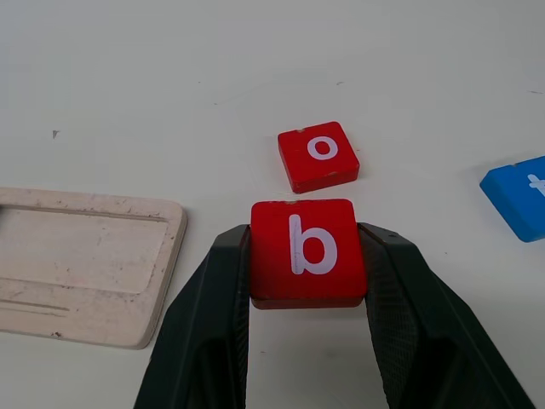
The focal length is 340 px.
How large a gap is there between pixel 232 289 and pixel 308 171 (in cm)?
9.1

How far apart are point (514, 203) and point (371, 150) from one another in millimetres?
66

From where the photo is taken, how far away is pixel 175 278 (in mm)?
144

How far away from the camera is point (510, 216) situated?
13.8 centimetres

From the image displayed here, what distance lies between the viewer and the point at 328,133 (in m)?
0.160

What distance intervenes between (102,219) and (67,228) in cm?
1.7

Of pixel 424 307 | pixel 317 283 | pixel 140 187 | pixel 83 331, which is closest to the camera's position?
pixel 424 307

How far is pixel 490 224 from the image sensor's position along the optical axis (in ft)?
0.469

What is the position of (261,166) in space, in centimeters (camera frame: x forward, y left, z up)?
(17.3, 0.3, 1.9)

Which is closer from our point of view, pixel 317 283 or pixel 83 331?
pixel 317 283

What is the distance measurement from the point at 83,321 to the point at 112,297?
14 millimetres

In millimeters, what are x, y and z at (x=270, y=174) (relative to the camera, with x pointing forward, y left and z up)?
(169, -1, 15)

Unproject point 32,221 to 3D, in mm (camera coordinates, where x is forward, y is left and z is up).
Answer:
(162, 115, -9)

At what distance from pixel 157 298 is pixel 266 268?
6.5 cm

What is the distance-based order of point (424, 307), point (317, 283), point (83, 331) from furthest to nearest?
1. point (83, 331)
2. point (317, 283)
3. point (424, 307)

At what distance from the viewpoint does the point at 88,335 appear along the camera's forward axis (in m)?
0.130

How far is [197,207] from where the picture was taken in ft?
0.539

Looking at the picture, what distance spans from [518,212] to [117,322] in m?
0.166

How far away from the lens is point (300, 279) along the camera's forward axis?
8.9 centimetres

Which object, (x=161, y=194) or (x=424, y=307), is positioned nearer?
(x=424, y=307)

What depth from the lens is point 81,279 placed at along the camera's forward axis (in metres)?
0.143

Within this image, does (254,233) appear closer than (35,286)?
Yes

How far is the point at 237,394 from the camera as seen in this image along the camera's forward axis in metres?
0.066
